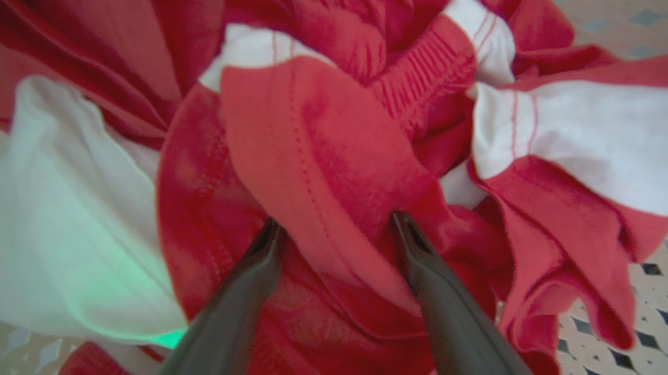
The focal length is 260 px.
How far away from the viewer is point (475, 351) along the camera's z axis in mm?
56

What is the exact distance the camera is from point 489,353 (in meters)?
0.055

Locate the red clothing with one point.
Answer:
[323, 151]
